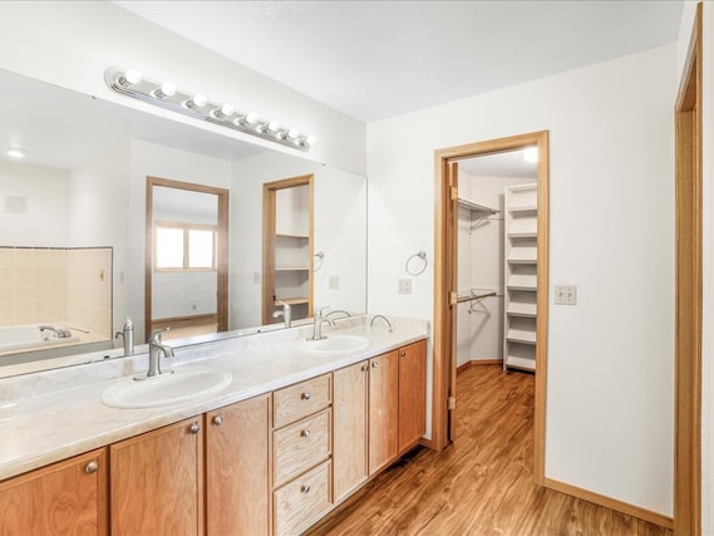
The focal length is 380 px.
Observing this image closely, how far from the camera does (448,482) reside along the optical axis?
7.24 ft

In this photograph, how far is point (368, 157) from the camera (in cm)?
285

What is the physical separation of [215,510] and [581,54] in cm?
259

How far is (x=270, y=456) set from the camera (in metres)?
1.52

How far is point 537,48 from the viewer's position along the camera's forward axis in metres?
1.87

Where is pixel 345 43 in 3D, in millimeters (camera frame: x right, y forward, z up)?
(-55, 1807, 1071)

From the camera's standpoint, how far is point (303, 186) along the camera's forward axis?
2456 millimetres

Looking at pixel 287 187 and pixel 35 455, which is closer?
pixel 35 455

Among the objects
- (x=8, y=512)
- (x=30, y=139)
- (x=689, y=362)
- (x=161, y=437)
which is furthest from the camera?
(x=689, y=362)

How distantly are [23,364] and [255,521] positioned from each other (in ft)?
3.37

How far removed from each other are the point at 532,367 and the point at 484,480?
2443 millimetres

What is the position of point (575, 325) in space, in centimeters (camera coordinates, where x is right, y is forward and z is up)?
(119, 208, -31)

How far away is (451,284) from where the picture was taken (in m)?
2.66

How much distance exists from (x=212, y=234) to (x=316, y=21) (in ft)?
3.66

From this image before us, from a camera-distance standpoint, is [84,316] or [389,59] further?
[389,59]

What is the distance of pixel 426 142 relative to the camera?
258cm

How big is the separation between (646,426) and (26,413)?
8.55 feet

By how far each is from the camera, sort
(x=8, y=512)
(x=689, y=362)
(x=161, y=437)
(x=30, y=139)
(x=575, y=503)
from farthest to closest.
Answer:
(x=575, y=503)
(x=689, y=362)
(x=30, y=139)
(x=161, y=437)
(x=8, y=512)

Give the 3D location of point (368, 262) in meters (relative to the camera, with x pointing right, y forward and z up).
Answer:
(0.08, 2.85, 0.04)

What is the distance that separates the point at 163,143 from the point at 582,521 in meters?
2.73

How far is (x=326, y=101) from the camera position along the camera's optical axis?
8.02ft

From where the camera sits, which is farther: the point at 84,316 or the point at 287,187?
the point at 287,187

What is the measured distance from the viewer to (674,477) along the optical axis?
6.02ft
